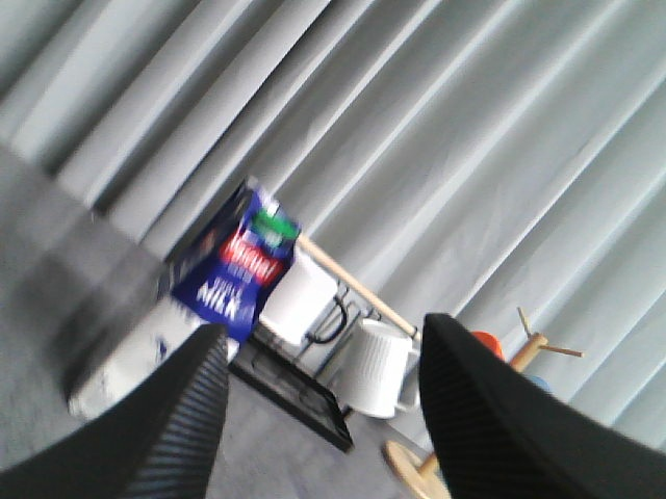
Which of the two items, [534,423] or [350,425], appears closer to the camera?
[534,423]

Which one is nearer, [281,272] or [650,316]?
[281,272]

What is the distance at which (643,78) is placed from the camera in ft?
2.934

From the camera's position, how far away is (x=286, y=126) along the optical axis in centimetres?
79.4

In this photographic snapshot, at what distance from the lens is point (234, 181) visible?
0.798 m

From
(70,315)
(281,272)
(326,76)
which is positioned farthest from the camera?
(326,76)

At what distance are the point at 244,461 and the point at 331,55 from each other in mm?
576

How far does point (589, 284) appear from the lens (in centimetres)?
98.4

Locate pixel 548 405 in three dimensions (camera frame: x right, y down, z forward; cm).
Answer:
(3.3, 2.7, 7.9)

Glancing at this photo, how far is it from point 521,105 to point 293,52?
1.255 ft

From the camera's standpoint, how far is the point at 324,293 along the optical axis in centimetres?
60.9

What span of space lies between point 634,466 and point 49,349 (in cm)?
42.7

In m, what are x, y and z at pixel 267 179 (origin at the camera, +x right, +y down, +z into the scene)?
(-0.102, -0.073, 0.790)

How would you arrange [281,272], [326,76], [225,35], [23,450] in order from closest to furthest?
1. [23,450]
2. [281,272]
3. [225,35]
4. [326,76]

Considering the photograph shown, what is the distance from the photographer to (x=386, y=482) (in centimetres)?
69.5

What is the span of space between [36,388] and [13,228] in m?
0.222

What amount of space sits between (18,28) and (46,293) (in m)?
0.402

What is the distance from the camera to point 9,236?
49.3cm

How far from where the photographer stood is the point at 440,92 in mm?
852

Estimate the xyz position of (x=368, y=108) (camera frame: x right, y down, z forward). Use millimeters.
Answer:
(55, -185, 800)

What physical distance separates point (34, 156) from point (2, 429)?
49.2 cm

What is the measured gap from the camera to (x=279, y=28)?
28.50 inches

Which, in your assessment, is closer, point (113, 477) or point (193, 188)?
point (113, 477)
